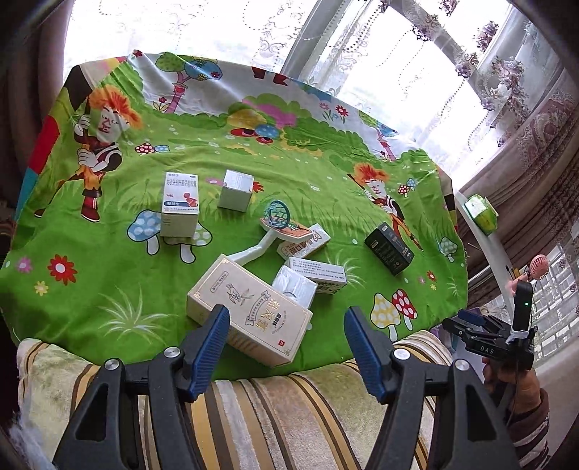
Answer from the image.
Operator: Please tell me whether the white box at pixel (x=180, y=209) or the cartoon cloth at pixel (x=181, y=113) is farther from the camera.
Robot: the cartoon cloth
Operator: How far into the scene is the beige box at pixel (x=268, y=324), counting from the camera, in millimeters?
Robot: 169 millimeters
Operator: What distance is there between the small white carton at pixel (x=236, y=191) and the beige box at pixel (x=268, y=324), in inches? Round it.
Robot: 7 inches
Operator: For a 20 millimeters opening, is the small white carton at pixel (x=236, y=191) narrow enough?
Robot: nope
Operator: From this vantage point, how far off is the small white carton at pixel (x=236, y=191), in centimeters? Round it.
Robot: 27 centimeters
